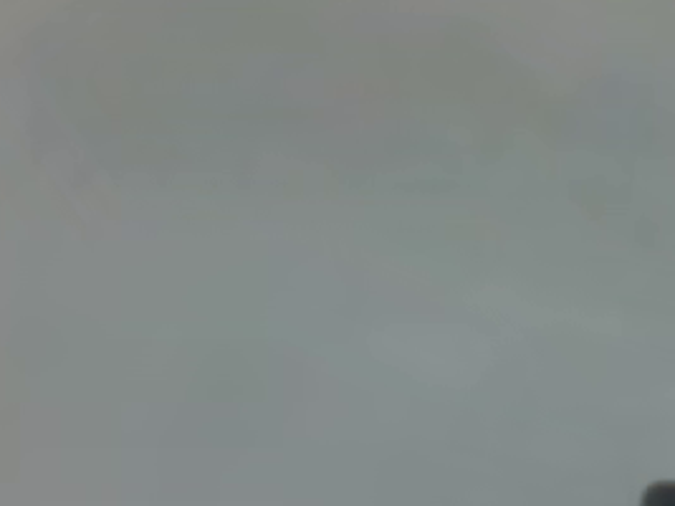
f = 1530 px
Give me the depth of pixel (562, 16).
Approximately 462 mm.
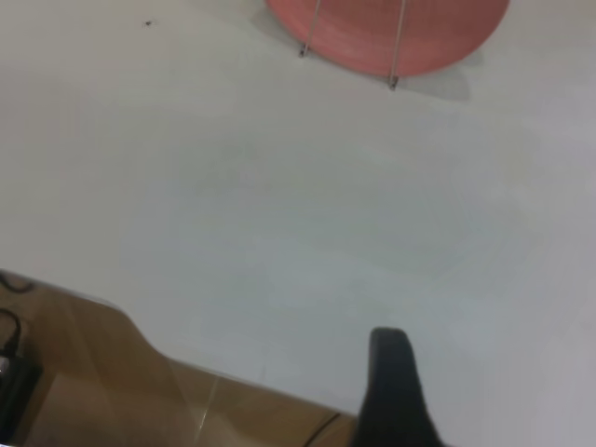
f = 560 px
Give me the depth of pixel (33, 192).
Approximately 439 mm.
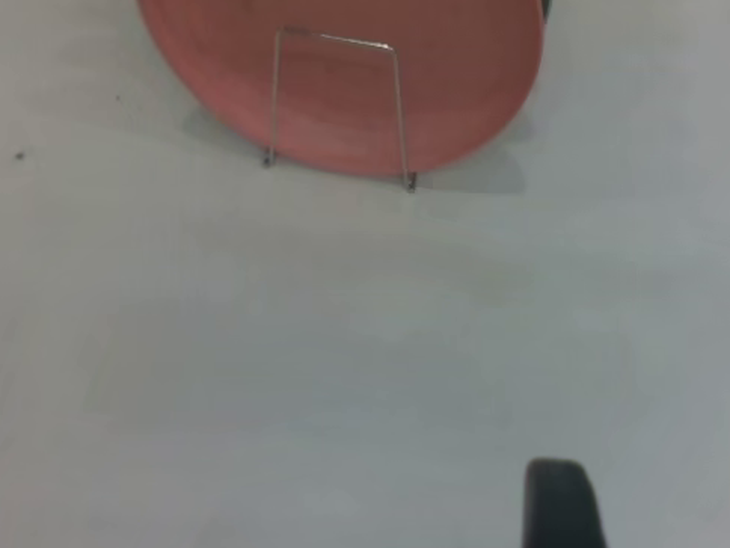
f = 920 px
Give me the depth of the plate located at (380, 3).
Approximately 484 mm.
